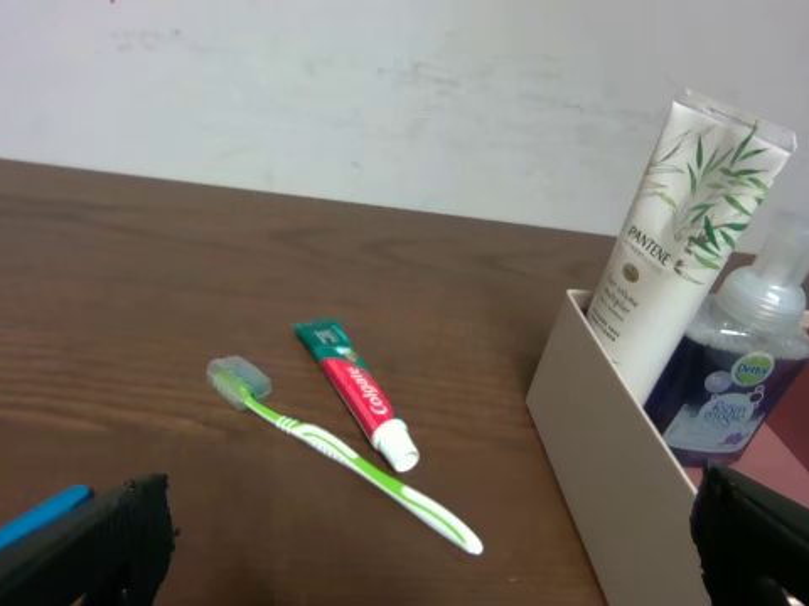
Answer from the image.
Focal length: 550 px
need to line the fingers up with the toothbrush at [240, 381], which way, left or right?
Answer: left
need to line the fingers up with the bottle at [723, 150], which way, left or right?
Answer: right
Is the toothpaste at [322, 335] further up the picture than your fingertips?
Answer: Yes.
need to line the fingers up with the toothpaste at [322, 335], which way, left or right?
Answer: left
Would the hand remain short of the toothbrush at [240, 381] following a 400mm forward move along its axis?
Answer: No.
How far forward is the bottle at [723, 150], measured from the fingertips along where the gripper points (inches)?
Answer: 6.8
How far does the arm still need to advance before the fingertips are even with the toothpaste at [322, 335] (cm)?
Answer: 25.7
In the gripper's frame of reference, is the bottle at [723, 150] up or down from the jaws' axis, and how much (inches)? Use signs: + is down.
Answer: -1.1
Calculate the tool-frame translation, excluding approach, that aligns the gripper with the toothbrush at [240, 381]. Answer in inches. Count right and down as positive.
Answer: [-4.3, 4.4]
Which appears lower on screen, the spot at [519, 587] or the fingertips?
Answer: The spot at [519, 587].
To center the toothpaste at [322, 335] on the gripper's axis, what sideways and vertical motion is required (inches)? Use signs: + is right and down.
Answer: [-2.7, 4.4]
